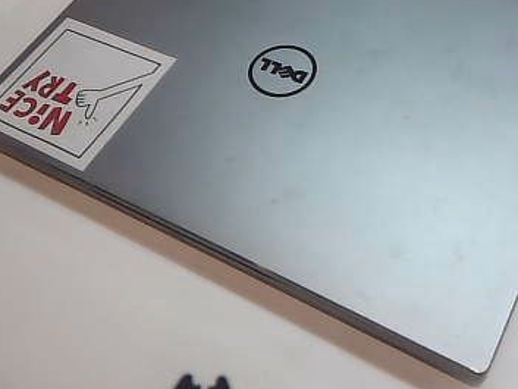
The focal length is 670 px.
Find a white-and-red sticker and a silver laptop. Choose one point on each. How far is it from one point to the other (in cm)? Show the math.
White-and-red sticker: at (75, 88), depth: about 40.4 cm
Silver laptop: at (352, 124), depth: about 36.2 cm
Difference across the image: about 16.4 cm
Depth difference = 40.4 - 36.2 = 4.2 cm
Distance = sqrt(difference across the image^2 + depth difference^2) = sqrt(16.4^2 + 4.2^2) = 16.9 cm
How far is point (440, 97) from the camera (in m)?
0.365
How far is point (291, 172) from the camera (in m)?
0.349
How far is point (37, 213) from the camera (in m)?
0.378
